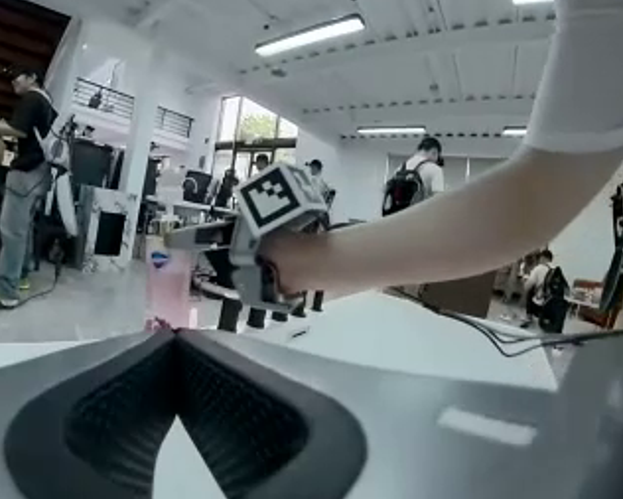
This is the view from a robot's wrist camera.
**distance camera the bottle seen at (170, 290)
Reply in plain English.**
About 1.2 feet from the camera.

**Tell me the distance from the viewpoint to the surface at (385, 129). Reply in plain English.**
Roughly 17.6 feet from the viewpoint.

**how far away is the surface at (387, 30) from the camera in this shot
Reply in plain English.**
Close to 9.5 feet.

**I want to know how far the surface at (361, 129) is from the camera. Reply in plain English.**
Estimated at 17.9 feet.

